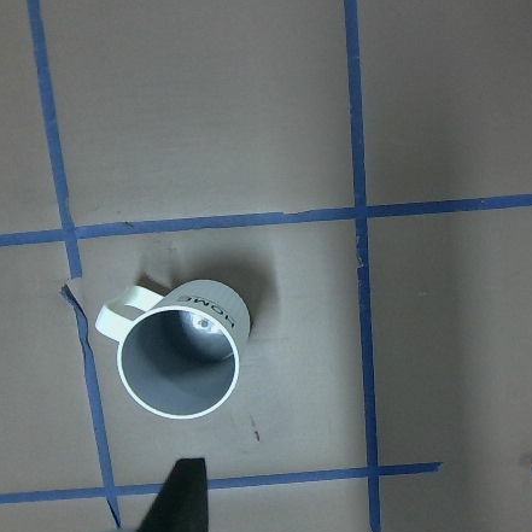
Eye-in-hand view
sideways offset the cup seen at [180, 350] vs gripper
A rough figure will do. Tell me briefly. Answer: About 14cm left.
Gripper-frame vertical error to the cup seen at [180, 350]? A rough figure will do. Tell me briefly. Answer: Move 5cm down.
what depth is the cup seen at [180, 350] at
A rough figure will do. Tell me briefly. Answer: 48cm from the camera.
